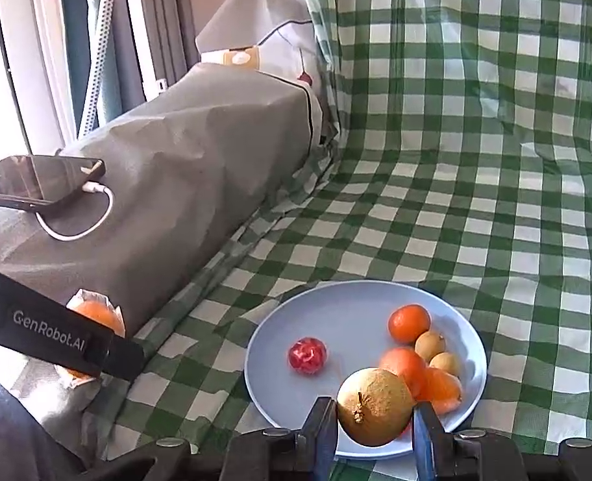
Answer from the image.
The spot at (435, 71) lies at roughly twenty-seven inches from the camera.
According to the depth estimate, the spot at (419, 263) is twenty-one inches from the camera.
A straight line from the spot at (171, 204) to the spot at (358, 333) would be nine inches long.
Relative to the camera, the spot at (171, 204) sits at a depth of eighteen inches.
